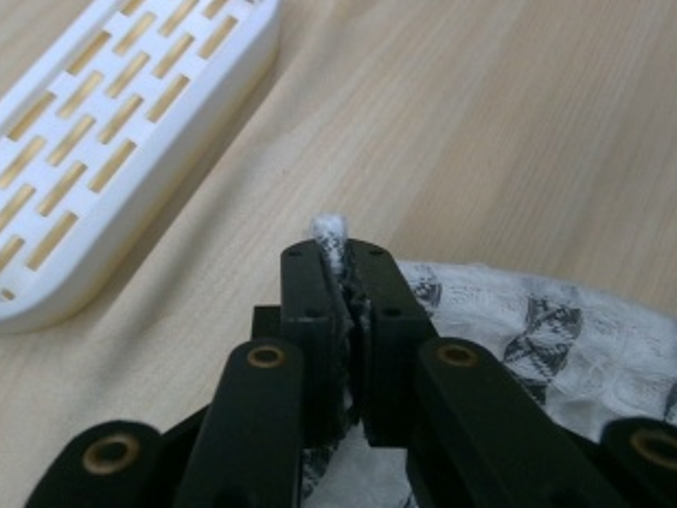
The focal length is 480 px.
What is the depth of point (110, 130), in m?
0.160
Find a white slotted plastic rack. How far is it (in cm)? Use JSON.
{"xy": [20, 222], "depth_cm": 14.9}
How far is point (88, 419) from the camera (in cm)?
14.6
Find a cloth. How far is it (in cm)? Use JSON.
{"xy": [607, 362], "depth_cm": 9.6}
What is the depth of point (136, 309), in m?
0.156
